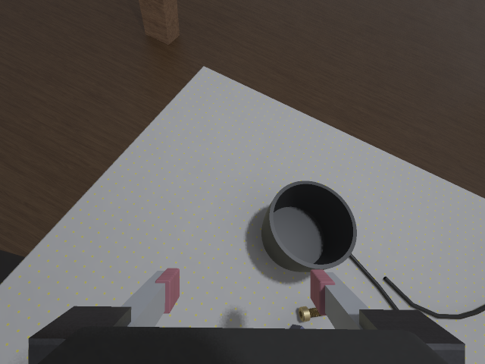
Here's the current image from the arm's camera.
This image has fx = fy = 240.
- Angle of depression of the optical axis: 61 deg
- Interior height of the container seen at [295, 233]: 2.0 inches
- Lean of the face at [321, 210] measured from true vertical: 6 deg
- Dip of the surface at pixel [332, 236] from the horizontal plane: 83 deg
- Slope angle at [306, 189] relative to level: 89 deg
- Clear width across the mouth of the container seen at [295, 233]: 3.0 inches
